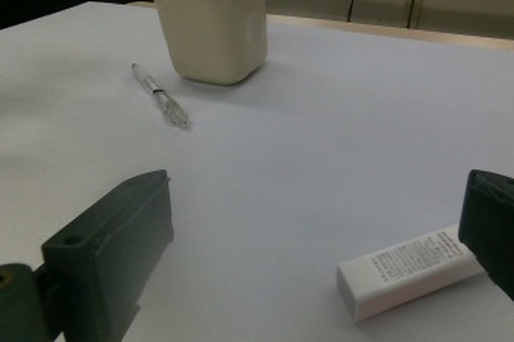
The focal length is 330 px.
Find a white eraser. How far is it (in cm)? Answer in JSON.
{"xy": [400, 272], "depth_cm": 13.6}
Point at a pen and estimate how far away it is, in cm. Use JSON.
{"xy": [173, 110], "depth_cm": 27.1}
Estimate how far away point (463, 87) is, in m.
0.299
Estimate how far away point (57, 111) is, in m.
0.291
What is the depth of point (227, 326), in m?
0.142
